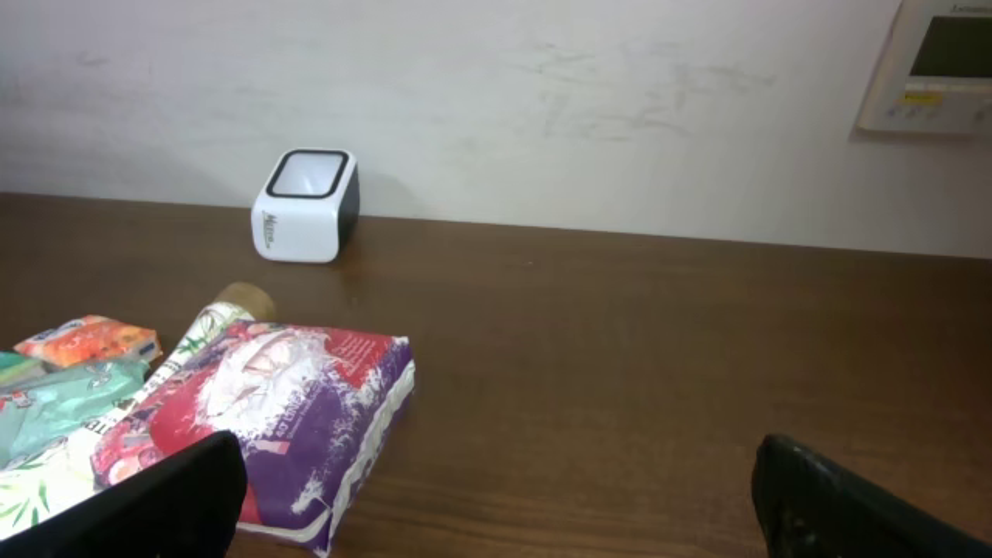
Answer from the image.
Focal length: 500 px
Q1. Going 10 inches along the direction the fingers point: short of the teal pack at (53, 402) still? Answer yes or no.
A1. No.

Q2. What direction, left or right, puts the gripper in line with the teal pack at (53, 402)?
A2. left

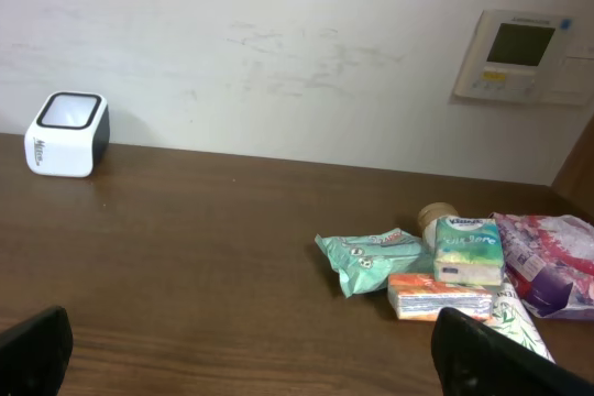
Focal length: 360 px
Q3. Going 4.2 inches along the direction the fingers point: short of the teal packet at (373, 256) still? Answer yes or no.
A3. Yes.

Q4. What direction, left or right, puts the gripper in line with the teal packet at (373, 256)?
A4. right

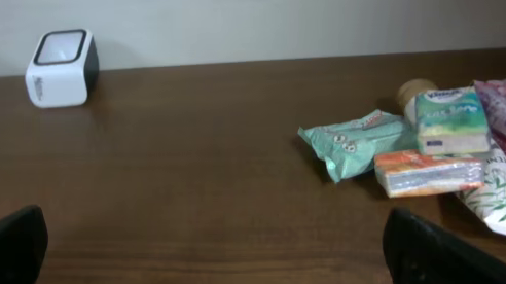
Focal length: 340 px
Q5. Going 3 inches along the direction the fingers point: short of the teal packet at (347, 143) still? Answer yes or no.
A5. Yes.

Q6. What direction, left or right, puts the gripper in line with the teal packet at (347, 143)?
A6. right

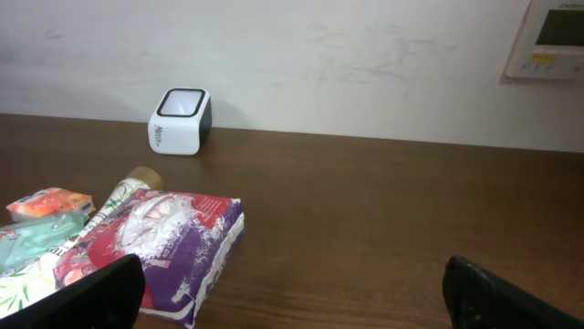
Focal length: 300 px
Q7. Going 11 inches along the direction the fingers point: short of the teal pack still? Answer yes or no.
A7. No.

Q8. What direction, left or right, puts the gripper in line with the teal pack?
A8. left

